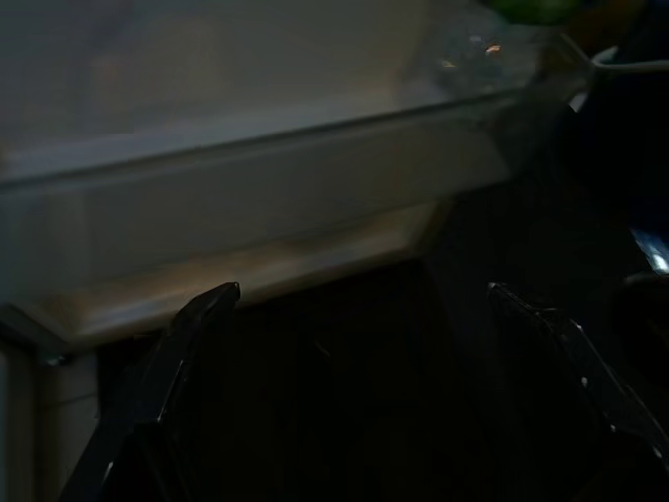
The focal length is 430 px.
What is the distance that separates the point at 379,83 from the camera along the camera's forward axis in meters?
0.280

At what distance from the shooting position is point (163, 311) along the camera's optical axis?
48.1cm

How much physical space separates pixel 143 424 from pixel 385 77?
0.867ft

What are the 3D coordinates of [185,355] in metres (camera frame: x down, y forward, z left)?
(0.019, 0.075, 0.027)

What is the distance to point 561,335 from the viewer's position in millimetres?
79

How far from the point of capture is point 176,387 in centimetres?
7.0

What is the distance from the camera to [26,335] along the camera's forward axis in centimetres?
40.6

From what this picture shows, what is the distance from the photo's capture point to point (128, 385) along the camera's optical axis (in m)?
0.070

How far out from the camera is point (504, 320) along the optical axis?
0.325 ft

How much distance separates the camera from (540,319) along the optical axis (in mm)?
84

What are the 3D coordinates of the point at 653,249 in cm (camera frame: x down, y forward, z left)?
(0.1, 70.9, -52.8)

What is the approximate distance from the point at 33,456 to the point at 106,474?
48.5 cm

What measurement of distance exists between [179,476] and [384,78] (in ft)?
0.871

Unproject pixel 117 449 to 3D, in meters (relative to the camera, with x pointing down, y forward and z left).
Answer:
(0.029, 0.060, 0.032)

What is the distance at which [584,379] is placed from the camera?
0.070 meters
